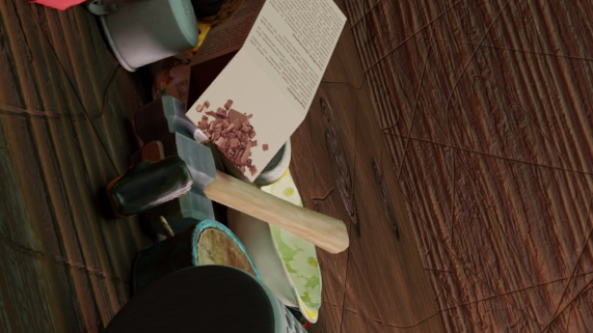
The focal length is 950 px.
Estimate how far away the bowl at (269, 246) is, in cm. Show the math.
Opposite edges: (244, 215), (312, 324)
True size ≈ 14.5 cm
Size in the image = √((312 − 244)² + (324 − 215)²) = 128 px
Depth = focal length × true size ÷ size in the image = 950 × 14.5 ÷ 128 = 107.6 cm
